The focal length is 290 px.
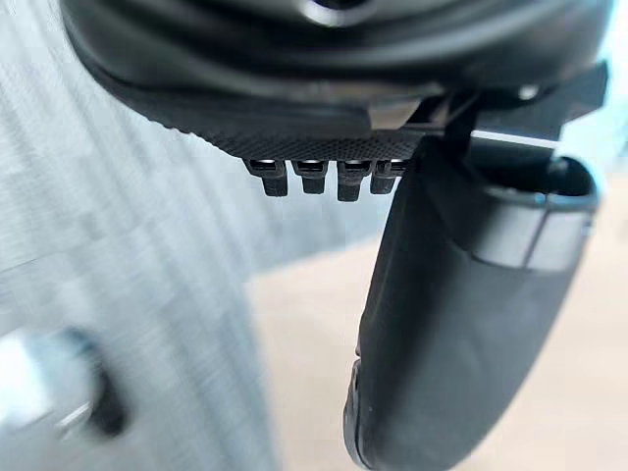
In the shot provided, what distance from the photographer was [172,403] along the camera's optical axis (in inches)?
21.31

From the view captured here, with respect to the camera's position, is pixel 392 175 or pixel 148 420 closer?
pixel 392 175

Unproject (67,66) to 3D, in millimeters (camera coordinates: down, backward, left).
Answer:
(-330, -520, 468)

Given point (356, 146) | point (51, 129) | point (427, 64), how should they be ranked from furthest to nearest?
point (51, 129) > point (356, 146) > point (427, 64)

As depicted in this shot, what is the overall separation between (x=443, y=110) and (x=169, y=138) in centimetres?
68.9

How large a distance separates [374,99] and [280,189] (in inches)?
4.49

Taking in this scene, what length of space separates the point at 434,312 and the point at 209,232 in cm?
63.9

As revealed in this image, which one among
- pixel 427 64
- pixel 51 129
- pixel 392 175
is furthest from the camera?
pixel 51 129

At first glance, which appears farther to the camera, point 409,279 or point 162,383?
point 162,383

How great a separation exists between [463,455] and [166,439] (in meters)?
0.634

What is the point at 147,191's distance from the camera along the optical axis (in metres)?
0.572

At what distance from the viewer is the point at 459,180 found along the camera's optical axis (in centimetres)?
4.5

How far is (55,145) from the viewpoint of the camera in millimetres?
497

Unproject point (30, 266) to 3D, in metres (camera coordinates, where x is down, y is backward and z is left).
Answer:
(0.027, -0.458, 0.467)

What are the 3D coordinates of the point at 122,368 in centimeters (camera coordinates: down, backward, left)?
(20.6, -50.8, 35.5)

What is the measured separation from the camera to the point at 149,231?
56.5 cm

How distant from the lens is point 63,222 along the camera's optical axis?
49.0 cm

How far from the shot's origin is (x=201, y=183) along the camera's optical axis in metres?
0.633

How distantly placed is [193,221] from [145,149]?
0.533 ft

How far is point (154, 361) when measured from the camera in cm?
53.8

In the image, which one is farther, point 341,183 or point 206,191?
point 206,191

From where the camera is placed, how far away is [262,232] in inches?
27.49

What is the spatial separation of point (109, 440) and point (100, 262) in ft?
0.973
